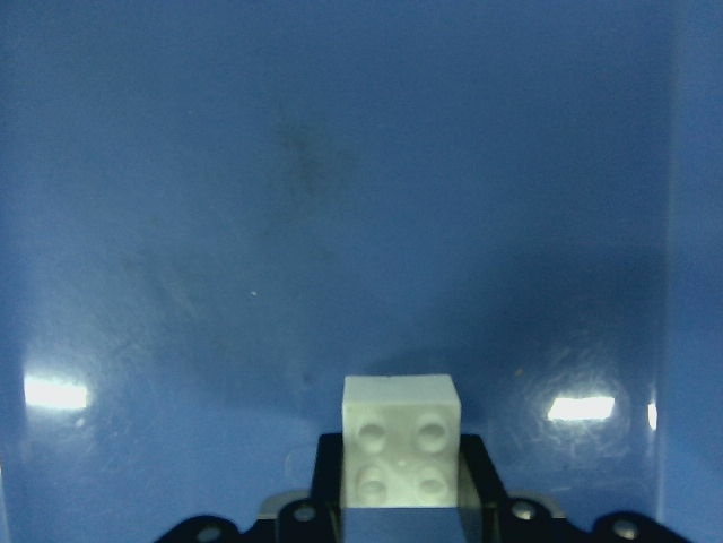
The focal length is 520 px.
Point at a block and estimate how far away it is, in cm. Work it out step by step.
Location: (400, 417)
Opposite edges: (401, 376), (401, 507)
Apparent size = 507 − 376 = 131 px
Physical size ≈ 3.7 cm
Distance = focal length × physical size / apparent size = 520 × 3.7 / 131 = 14.7 cm
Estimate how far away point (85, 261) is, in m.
0.167
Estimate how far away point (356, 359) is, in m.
0.166
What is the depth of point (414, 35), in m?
0.152
